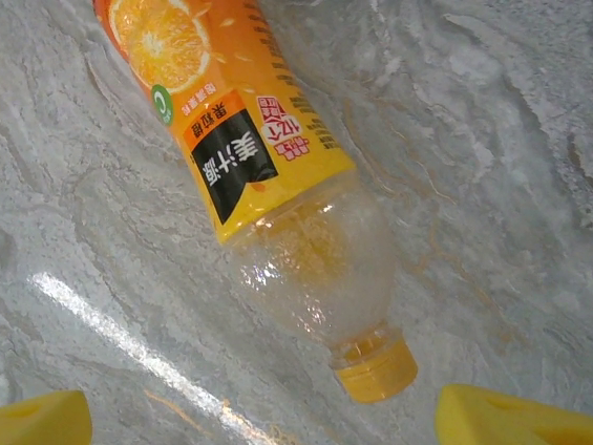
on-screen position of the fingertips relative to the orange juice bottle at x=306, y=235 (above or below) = below
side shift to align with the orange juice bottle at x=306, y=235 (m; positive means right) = 0.016
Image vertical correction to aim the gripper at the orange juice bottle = up
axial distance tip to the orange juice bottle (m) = 0.063
